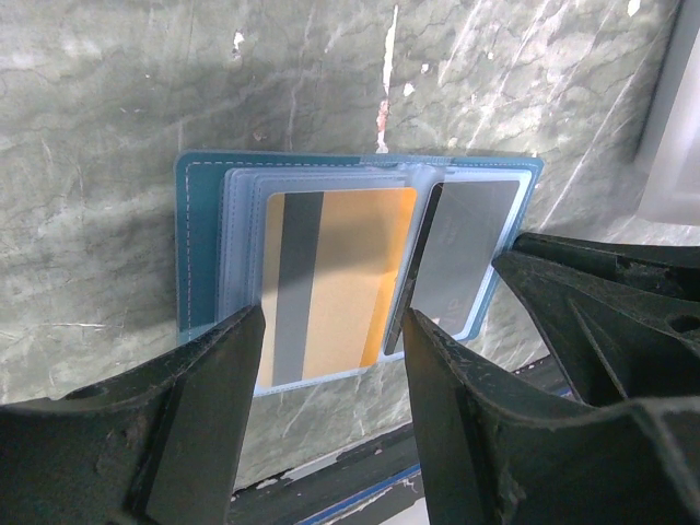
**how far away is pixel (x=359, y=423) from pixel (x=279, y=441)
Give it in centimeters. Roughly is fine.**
5cm

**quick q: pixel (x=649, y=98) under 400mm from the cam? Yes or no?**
yes

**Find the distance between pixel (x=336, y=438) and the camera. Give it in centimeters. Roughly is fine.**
24cm

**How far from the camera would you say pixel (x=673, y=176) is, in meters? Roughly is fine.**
0.20m

